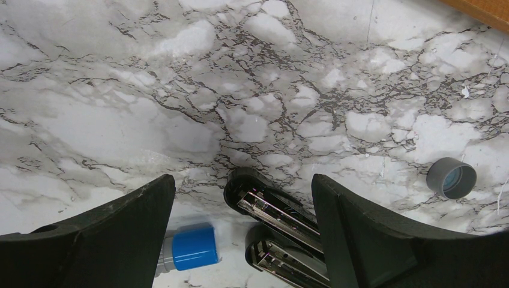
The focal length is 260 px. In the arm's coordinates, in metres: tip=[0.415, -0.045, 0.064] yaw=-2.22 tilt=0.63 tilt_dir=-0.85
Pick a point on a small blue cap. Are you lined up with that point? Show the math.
Small blue cap: pixel (193, 244)
Spot straight below the gripper: (237, 155)
Error right in the picture ≈ -0.035 m
Error up in the picture ≈ -0.061 m
Picture right, in the arm's axes = (cos(yaw), sin(yaw)) = (cos(-2.22), sin(-2.22)) = (-0.605, -0.797)
Picture up, in the arm's axes = (-sin(yaw), cos(yaw)) = (0.797, -0.605)
Move = error right × picture right + error up × picture up = -0.035 × (-0.605, -0.797) + (-0.061) × (0.797, -0.605) = (-0.027, 0.065) m
Goal = tip + move = (0.415, -0.045) + (-0.027, 0.065) = (0.388, 0.020) m
Distance to move = √((-0.027)² + 0.065²) = 0.070 m
Lined up (within 0.02 m)? 0.070 ≥ 0.02, so no
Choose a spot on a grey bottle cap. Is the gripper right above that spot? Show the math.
Grey bottle cap: pixel (451, 178)
Spot straight below the gripper: (237, 155)
Error right in the picture ≈ 0.185 m
Error up in the picture ≈ -0.028 m
Picture right, in the arm's axes = (cos(yaw), sin(yaw)) = (cos(-2.22), sin(-2.22)) = (-0.605, -0.797)
Picture up, in the arm's axes = (-sin(yaw), cos(yaw)) = (0.797, -0.605)
Move = error right × picture right + error up × picture up = 0.185 × (-0.605, -0.797) + (-0.028) × (0.797, -0.605) = (-0.134, -0.131) m
Goal = tip + move = (0.415, -0.045) + (-0.134, -0.131) = (0.281, -0.176) m
Distance to move = √((-0.134)² + (-0.131)²) = 0.187 m
Lined up (within 0.02 m)? 0.187 ≥ 0.02, so no
